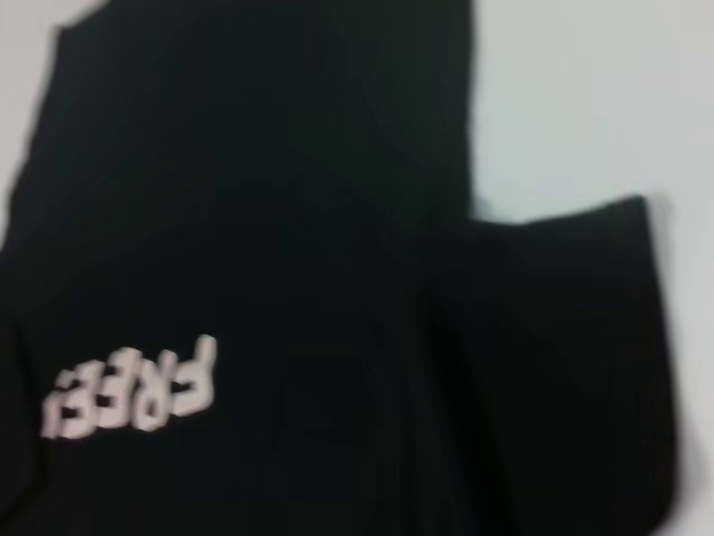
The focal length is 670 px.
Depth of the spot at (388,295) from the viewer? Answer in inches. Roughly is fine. 13 inches.
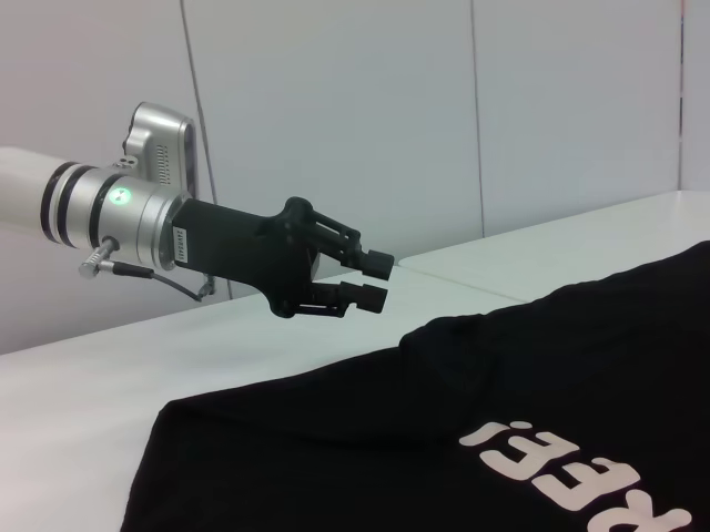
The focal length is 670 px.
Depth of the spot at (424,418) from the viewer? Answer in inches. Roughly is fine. 18 inches.
